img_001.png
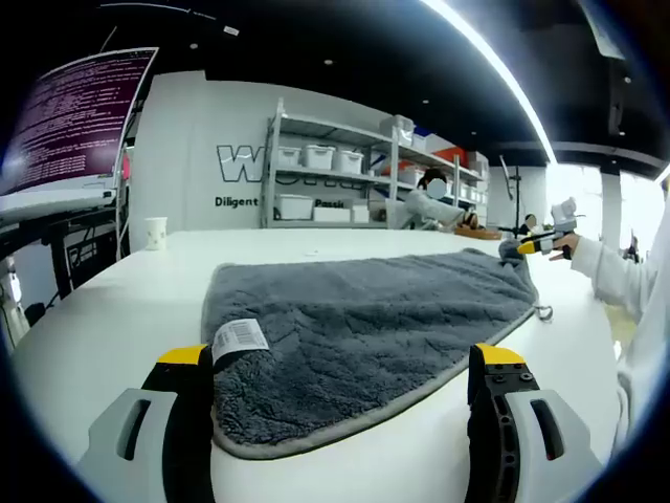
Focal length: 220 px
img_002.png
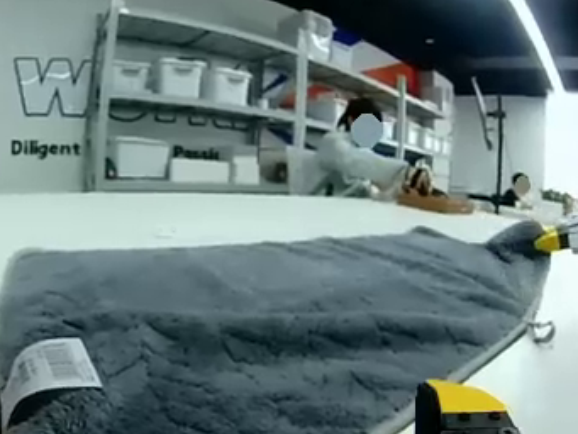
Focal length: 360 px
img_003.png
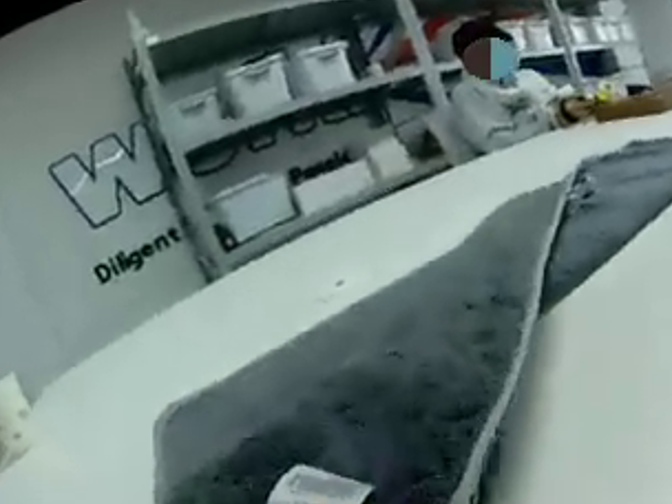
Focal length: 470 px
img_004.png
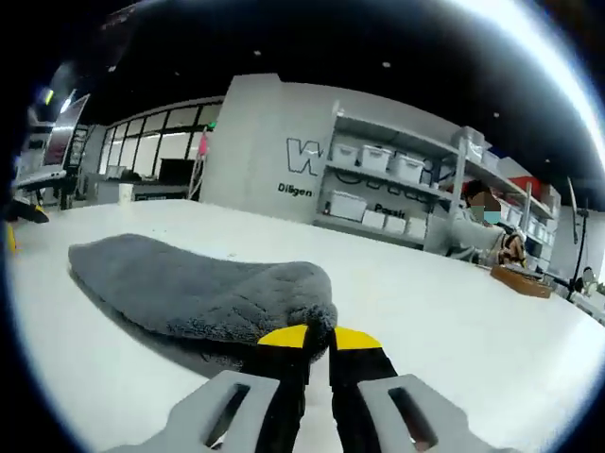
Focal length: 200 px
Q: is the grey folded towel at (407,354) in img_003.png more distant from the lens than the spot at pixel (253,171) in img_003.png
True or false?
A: False.
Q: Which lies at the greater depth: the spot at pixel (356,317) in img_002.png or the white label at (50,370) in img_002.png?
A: The spot at pixel (356,317) in img_002.png.
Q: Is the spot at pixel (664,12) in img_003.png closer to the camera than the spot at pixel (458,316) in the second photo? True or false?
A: False.
